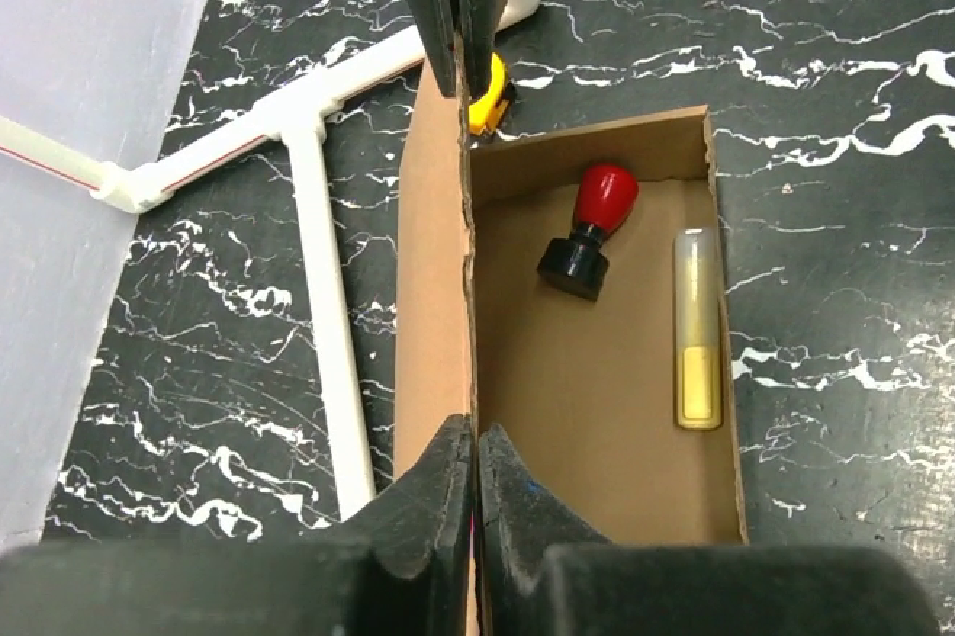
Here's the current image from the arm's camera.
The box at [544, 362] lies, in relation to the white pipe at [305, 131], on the right side of it in the image.
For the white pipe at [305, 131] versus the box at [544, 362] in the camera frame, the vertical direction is up.
